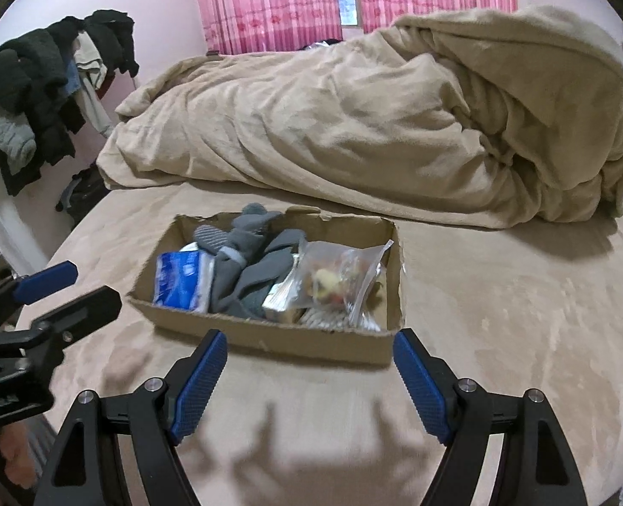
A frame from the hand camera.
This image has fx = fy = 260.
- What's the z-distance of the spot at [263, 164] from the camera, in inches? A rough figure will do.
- Maybe 15in.
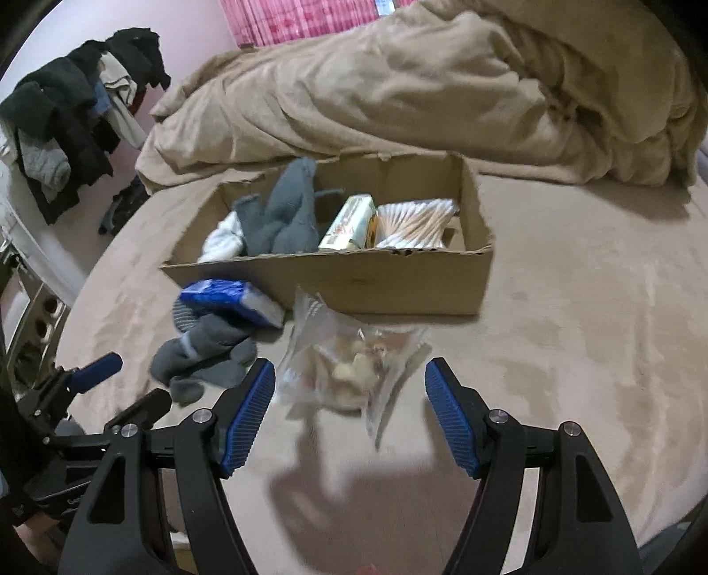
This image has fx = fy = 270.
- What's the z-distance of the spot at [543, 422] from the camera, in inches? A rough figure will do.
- Maybe 5in.
